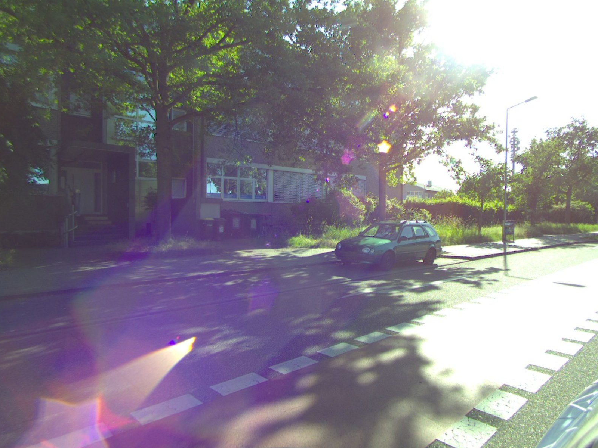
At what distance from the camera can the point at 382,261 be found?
10.8 meters

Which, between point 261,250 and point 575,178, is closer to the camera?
point 261,250

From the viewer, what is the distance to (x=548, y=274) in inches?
398

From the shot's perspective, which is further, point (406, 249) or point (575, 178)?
point (575, 178)

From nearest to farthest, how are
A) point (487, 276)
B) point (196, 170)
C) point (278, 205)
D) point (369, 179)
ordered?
point (487, 276), point (196, 170), point (278, 205), point (369, 179)

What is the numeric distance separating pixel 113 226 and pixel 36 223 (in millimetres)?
3554

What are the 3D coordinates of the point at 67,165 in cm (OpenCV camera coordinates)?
(-1103, -268, 1720)

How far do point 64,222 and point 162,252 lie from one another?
29.3 ft

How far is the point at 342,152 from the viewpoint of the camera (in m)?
12.0

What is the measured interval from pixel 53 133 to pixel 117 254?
9.48 meters

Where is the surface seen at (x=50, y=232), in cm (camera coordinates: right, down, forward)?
(-1057, 34, 1537)

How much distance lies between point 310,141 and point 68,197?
994 cm

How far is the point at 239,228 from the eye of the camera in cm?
1940

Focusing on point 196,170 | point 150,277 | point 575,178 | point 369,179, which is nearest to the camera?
point 150,277

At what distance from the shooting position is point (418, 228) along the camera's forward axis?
12.9 m

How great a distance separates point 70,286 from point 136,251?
11.5 feet

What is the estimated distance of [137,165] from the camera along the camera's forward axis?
62.0ft

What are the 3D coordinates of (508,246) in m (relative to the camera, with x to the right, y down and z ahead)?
(10.24, 1.03, 18.64)

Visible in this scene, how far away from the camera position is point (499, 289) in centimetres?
815

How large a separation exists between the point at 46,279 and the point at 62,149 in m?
9.25

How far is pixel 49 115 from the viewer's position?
7.15 metres

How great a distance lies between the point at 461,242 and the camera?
20171 millimetres

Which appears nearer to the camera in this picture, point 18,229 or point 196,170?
point 18,229
